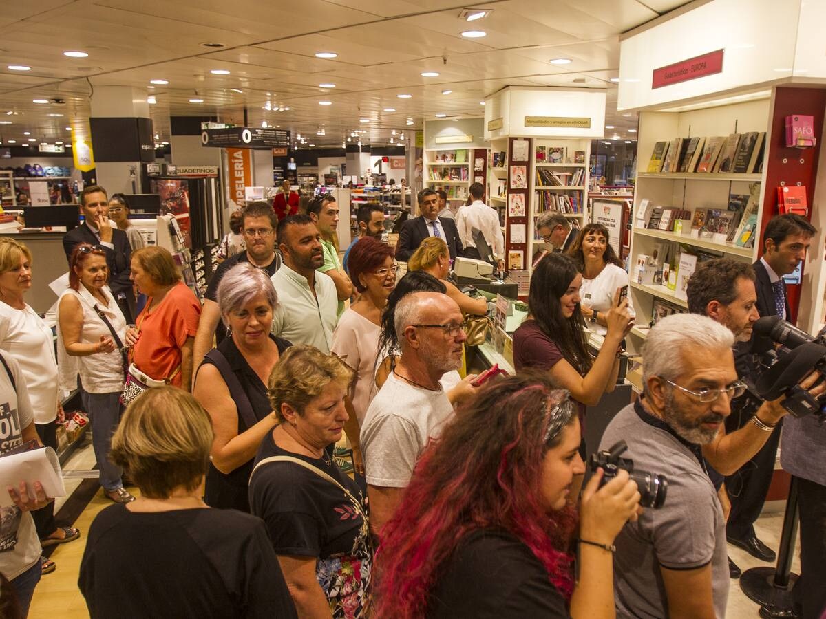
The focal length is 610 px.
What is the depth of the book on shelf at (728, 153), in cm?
428.5
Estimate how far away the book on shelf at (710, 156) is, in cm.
447.1
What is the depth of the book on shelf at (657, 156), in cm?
519.9
